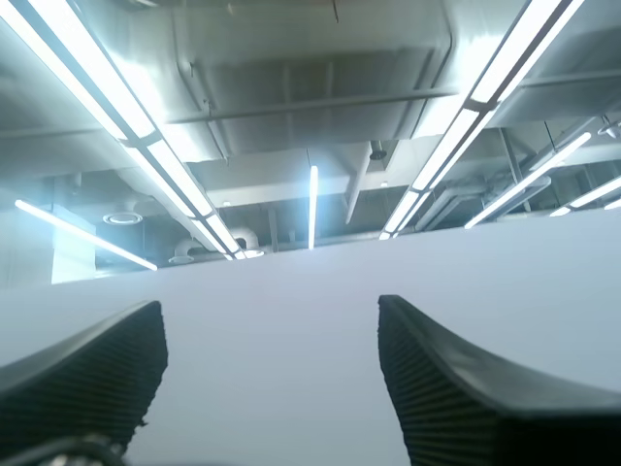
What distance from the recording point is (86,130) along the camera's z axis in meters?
2.106

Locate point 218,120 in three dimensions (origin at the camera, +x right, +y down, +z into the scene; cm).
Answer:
(-56.7, -63.9, 216.6)

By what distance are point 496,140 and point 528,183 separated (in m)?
0.562

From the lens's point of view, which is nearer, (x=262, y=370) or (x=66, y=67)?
(x=262, y=370)

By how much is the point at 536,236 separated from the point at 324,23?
1720 millimetres

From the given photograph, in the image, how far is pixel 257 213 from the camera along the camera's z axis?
454.3 cm

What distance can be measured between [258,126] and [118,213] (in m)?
1.991

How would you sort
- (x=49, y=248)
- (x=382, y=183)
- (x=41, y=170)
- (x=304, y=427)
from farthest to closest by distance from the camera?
(x=382, y=183)
(x=49, y=248)
(x=41, y=170)
(x=304, y=427)

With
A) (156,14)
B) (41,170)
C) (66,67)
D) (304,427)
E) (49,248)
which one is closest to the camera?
(304,427)

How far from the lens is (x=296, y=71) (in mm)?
1879

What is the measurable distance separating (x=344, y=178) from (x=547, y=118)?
180.5 cm

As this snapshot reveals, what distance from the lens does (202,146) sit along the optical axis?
93.37 inches

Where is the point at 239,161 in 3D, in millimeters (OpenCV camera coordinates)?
(-669, -602, 3230)

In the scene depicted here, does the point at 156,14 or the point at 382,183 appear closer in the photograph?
the point at 156,14

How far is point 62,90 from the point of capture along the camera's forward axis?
1821 mm

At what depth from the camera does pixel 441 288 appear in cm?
36.5

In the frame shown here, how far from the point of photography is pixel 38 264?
3.110 meters

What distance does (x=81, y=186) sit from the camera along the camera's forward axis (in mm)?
3204

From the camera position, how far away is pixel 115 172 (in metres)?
3.056

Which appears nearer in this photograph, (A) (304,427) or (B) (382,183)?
(A) (304,427)

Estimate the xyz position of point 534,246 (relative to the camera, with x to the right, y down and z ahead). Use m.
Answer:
(0.216, 0.014, 0.374)

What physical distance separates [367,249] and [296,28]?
1.703 metres

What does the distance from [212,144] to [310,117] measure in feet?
2.128
